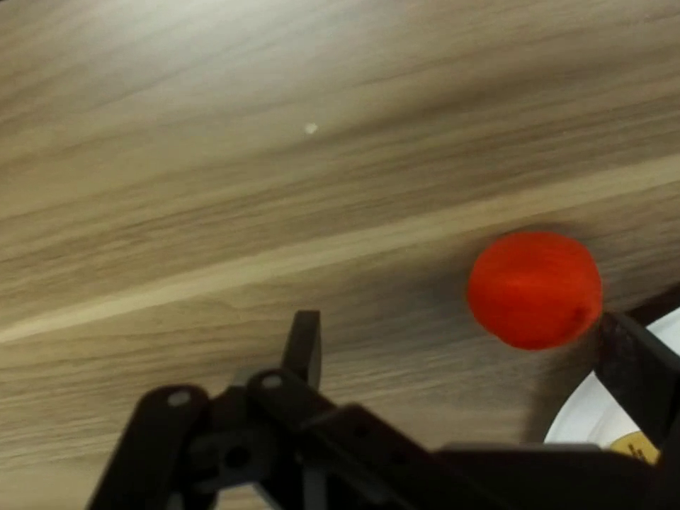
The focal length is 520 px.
Estimate the distance that separates the spot at pixel (x=533, y=261) and the orange ball at (x=535, y=291).
Answer: 1.0 cm.
Which has the lower depth value, the orange ball at (x=535, y=291) or the spot at pixel (x=452, y=207)?
Answer: The orange ball at (x=535, y=291).
How far do you reckon the spot at pixel (x=637, y=255) is from the spot at pixel (x=159, y=263)?
Answer: 19.5 cm.
Out of the spot at pixel (x=637, y=255) and the spot at pixel (x=533, y=261), which one is the farther away?
Answer: The spot at pixel (x=637, y=255).
